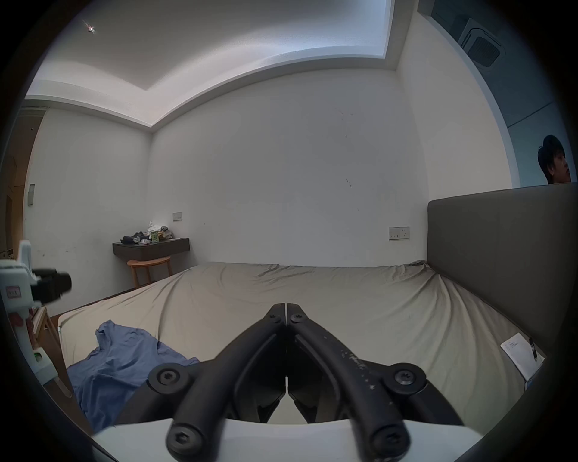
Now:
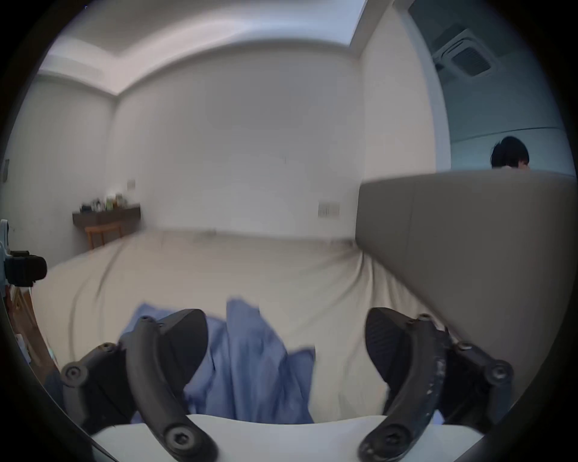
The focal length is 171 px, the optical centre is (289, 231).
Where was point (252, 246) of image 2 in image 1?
[327, 282]
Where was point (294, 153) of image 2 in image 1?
[358, 175]
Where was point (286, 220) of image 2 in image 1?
[356, 248]
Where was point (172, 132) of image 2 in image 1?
[218, 160]
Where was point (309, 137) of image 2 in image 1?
[370, 156]
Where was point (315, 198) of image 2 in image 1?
[385, 222]
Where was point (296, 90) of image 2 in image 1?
[346, 106]
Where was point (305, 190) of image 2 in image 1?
[374, 214]
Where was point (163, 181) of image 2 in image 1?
[214, 213]
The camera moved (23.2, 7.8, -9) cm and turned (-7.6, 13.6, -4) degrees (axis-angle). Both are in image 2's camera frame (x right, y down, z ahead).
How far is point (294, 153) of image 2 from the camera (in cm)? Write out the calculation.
In image 1: (358, 175)
Lens distortion: too large to triangulate
Depth ≈ 132.2 cm
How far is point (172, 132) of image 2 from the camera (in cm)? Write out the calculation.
In image 1: (218, 160)
Lens distortion: too large to triangulate
Depth ≈ 128.3 cm
